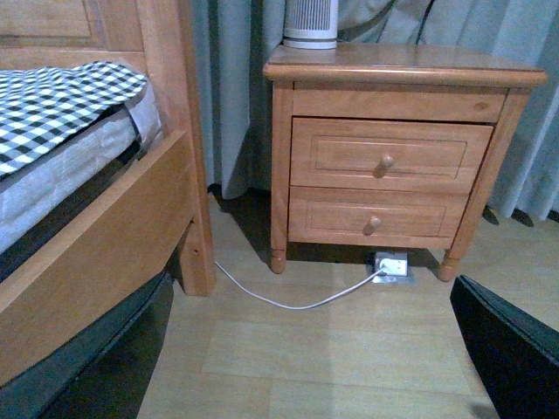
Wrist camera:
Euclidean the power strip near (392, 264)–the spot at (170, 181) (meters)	0.575
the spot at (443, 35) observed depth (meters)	0.856
